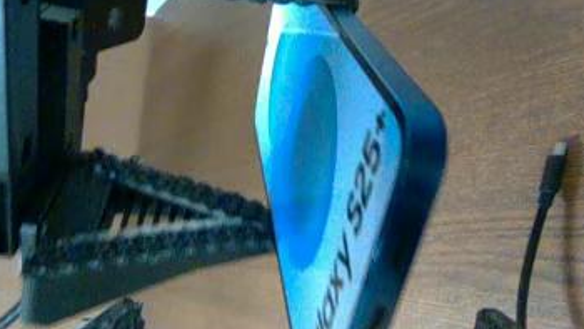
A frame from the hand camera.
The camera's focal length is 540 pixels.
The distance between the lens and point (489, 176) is 29.4 cm.
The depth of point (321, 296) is 11.2 cm.
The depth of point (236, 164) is 58.8 cm.
